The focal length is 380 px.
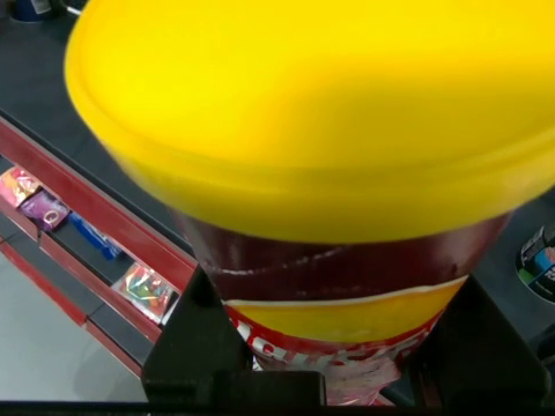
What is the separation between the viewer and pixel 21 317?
1.153m

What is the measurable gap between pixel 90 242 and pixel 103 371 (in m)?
0.459

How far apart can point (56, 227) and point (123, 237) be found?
0.563m

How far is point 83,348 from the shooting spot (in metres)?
1.100

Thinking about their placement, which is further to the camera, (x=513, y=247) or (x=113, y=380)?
(x=113, y=380)

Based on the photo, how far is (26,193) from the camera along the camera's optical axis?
887 mm

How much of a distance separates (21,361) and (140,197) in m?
1.003

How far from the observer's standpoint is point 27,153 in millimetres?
436

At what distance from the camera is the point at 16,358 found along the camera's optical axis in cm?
109.0

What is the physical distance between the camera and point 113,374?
105.9 cm

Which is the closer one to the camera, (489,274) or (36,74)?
(489,274)

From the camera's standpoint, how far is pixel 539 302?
1.073 feet

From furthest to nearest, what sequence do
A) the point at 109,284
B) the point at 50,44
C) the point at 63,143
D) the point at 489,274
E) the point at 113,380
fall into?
the point at 113,380 → the point at 109,284 → the point at 50,44 → the point at 63,143 → the point at 489,274

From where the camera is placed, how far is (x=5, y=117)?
1.493 feet

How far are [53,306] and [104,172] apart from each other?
0.967 meters

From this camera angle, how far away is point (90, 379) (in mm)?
1055

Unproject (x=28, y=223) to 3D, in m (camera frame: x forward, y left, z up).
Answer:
(0.855, 0.542, -0.034)

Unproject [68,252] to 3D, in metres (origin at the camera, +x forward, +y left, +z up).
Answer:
(0.808, 0.431, -0.092)

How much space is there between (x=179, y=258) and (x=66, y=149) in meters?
0.193

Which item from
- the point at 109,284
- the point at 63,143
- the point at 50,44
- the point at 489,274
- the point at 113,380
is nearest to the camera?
the point at 489,274

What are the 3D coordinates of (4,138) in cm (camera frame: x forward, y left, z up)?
(45.5, 31.5, 8.1)

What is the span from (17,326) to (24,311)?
44mm

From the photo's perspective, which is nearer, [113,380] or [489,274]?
[489,274]
